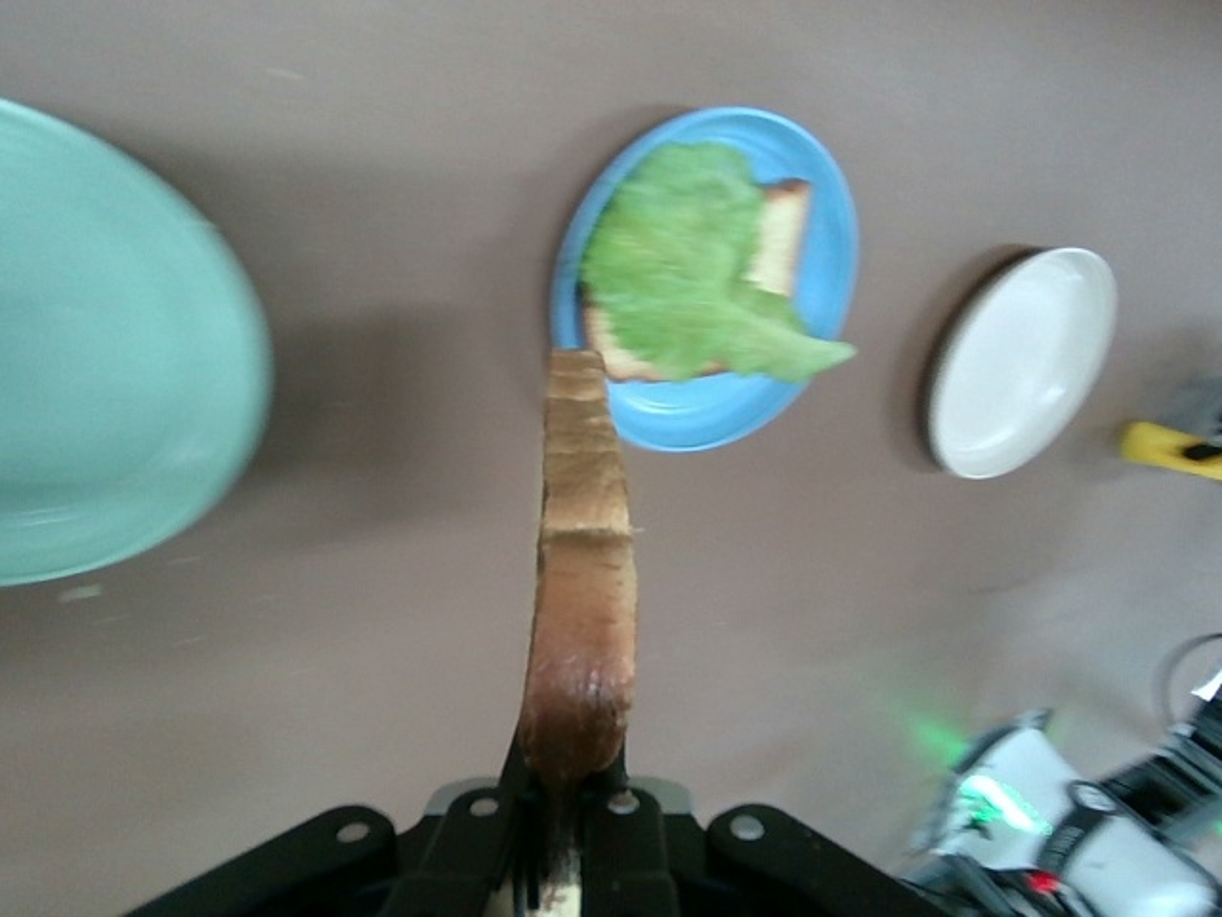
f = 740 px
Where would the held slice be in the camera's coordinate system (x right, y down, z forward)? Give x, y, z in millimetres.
(-7, 20, 135)
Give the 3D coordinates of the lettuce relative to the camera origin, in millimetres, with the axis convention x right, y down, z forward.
(37, -104, 387)
